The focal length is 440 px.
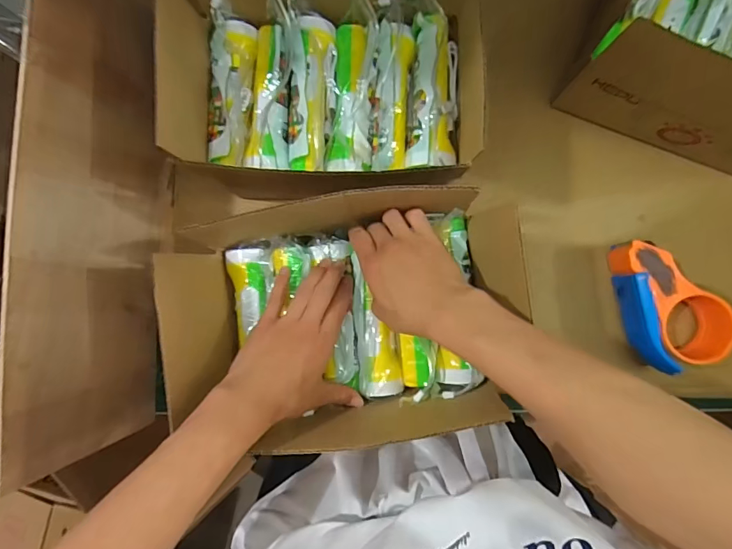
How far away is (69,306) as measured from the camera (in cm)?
45.1

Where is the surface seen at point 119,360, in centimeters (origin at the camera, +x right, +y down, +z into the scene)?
(-29.0, 10.1, 52.0)

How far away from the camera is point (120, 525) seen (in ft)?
0.92

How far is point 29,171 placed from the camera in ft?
1.30

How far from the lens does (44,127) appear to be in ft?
1.36

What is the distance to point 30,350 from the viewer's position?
1.336 feet

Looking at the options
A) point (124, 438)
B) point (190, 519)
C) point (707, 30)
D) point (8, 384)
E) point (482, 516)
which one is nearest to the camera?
point (482, 516)

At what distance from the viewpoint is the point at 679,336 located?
54.6cm

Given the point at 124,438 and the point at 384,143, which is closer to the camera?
the point at 384,143

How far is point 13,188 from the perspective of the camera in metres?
0.39

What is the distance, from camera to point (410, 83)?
476 mm

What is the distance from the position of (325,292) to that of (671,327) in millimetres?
443

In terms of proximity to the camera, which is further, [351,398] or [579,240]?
[579,240]

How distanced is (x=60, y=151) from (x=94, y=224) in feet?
0.27

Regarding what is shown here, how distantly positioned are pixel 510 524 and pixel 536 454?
6.25 inches

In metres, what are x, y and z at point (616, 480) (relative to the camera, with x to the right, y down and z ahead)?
(0.150, 0.123, 0.266)

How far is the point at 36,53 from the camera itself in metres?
0.40

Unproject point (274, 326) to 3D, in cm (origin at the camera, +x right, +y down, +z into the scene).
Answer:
(-8.6, 4.9, 41.5)

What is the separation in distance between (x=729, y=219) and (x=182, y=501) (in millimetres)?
661

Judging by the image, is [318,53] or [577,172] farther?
[577,172]

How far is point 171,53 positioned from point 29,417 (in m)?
0.35

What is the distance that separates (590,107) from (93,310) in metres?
0.62

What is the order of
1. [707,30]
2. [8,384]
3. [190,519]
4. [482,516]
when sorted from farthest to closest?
[707,30]
[8,384]
[190,519]
[482,516]
